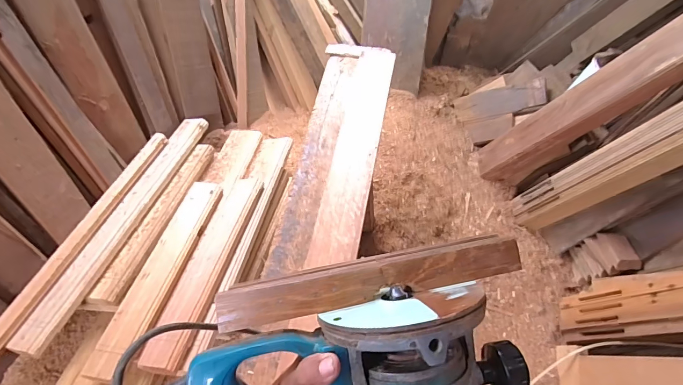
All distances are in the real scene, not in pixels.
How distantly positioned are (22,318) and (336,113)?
0.835 metres

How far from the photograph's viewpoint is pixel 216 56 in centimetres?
120.7

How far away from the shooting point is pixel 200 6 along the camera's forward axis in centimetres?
109.1

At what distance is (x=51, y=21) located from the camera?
81.8 centimetres

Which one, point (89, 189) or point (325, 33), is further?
point (325, 33)

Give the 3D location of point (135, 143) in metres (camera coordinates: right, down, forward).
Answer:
(-0.595, -0.142, 1.073)

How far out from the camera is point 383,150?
151.3 centimetres

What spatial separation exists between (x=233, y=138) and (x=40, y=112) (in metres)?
0.482

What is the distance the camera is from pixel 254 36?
1.337 meters

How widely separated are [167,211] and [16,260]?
0.315 meters

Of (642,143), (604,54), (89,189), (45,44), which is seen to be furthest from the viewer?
(604,54)

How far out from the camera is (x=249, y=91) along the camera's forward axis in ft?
4.610

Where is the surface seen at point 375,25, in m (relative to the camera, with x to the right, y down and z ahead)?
(0.139, -0.685, 1.522)

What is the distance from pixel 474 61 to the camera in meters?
1.815

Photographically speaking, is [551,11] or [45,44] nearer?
[45,44]

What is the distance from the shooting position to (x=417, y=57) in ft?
5.185

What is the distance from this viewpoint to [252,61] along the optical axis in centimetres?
137.0

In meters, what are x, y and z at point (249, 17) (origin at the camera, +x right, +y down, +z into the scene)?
(-0.323, -0.613, 1.303)

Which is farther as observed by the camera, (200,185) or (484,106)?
(484,106)

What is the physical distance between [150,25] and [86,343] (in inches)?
33.01

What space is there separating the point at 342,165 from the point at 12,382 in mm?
901

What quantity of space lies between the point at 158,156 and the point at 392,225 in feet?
2.773

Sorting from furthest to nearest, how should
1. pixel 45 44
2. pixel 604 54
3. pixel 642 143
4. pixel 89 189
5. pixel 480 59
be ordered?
pixel 480 59 → pixel 604 54 → pixel 642 143 → pixel 89 189 → pixel 45 44
